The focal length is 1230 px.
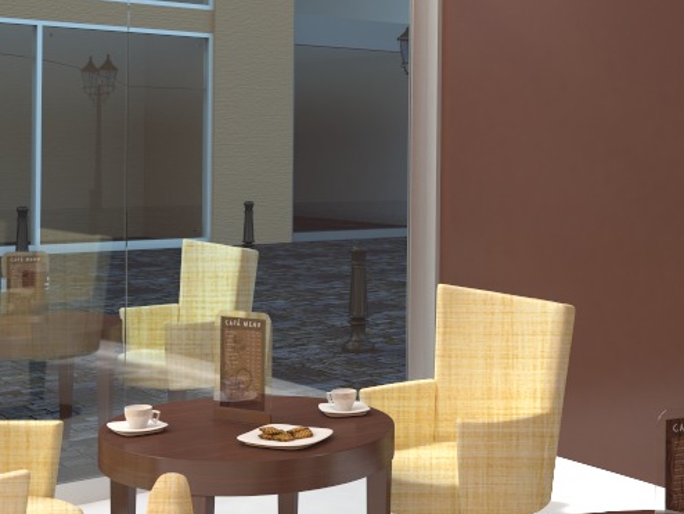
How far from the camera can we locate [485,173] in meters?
6.01

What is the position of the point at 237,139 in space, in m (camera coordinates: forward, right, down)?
(5.71, -0.48, -0.54)

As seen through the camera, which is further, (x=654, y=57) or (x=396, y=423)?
(x=654, y=57)

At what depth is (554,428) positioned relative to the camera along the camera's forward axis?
3997 mm

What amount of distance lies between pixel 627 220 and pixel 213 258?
6.16 ft

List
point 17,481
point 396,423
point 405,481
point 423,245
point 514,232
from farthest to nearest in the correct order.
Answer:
point 423,245 > point 514,232 > point 396,423 > point 405,481 > point 17,481

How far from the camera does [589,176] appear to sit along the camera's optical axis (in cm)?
542

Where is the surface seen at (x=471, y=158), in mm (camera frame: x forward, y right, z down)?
(6087, 645, -489)

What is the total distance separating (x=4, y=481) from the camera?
10.7 feet

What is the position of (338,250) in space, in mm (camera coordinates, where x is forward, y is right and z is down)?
(6082, -14, -36)

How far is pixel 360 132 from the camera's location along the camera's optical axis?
6101mm

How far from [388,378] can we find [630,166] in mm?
1805

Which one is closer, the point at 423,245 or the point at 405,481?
the point at 405,481

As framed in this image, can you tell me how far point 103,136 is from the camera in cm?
535

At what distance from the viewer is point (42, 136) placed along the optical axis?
520 cm

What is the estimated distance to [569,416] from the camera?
18.4ft

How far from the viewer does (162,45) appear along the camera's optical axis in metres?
5.46

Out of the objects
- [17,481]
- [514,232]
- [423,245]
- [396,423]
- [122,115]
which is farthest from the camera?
[423,245]

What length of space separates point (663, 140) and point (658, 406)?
1.12 metres

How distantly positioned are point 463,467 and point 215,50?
2563mm

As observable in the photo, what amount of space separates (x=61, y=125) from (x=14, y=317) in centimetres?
81

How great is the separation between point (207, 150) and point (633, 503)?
244 cm

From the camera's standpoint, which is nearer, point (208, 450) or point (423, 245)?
point (208, 450)
